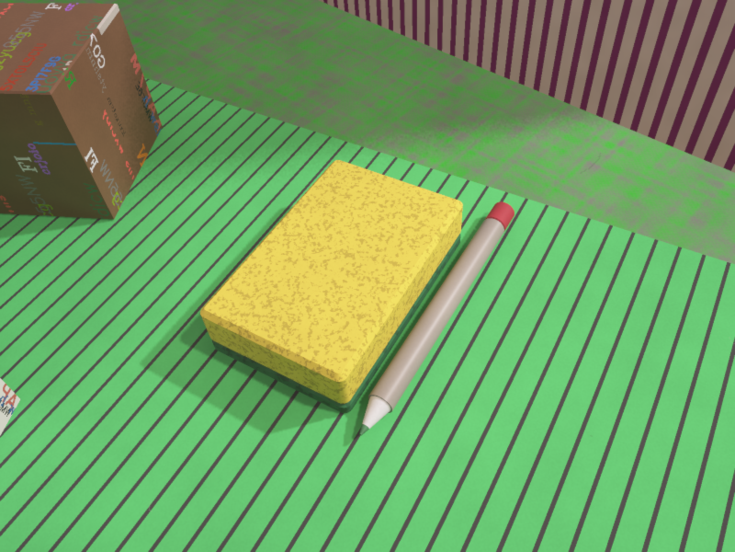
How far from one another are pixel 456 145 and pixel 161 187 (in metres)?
0.147

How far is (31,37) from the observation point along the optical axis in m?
0.283

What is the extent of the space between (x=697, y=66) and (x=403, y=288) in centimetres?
46.6

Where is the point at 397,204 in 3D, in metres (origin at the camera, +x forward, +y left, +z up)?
(0.267, -0.012, 0.029)

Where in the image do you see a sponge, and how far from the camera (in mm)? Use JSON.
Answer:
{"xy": [335, 282], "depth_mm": 243}

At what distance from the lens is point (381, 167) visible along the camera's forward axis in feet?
1.050

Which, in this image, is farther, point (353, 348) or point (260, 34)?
point (260, 34)

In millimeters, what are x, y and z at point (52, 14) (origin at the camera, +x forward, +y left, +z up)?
(295, 141, 117)

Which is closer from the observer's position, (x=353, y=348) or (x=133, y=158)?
(x=353, y=348)

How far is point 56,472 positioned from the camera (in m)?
0.228

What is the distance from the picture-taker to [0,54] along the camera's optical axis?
27.5 centimetres

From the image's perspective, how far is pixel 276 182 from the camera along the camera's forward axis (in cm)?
31.8

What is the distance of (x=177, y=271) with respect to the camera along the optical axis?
0.934 feet

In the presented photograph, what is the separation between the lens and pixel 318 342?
22.6 cm

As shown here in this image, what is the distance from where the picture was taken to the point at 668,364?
0.240m

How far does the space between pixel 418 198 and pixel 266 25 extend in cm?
21.1

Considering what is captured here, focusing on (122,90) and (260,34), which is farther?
(260,34)

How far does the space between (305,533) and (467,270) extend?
0.380ft
